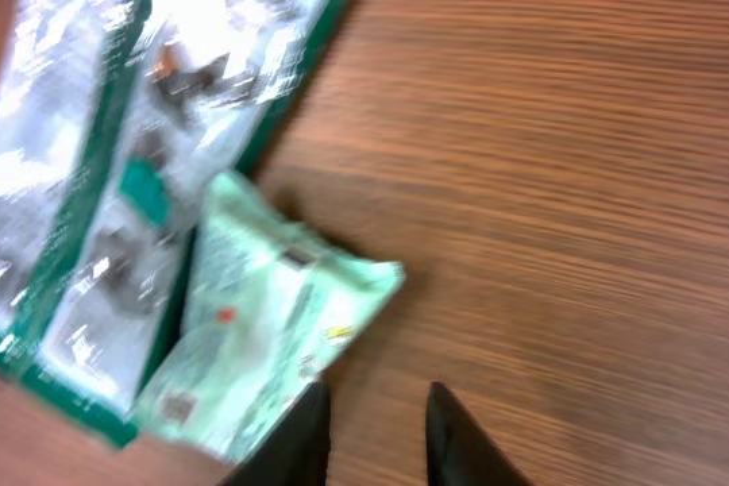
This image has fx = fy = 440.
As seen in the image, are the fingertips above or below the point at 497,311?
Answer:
below
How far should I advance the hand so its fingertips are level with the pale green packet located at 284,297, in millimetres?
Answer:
approximately 76 millimetres
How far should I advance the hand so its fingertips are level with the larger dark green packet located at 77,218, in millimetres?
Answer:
approximately 121 millimetres
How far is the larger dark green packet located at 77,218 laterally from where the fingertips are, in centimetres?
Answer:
left by 14.4 centimetres
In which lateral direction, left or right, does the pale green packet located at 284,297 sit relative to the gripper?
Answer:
left
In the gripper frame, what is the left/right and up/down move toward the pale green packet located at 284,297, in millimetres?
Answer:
left by 37 millimetres and down by 20 millimetres
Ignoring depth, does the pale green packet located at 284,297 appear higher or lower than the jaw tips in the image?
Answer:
higher
